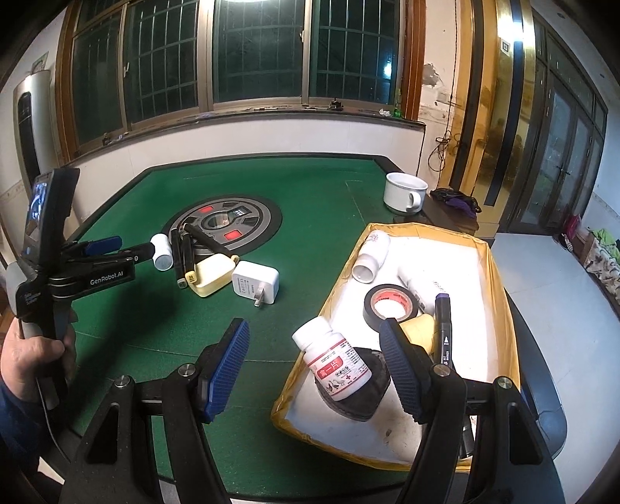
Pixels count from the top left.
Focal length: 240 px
Is distance camera to the labelled bottle @ <335, 365> smaller than 6.3 centimetres? Yes or no?
no

Give me the depth of the tray @ <472, 278>. (Unit: cm) Digits only.
27.3

Depth check: is the point at <393, 113> in front of the point at <360, 182> from the camera's point of view? Yes or no?
no

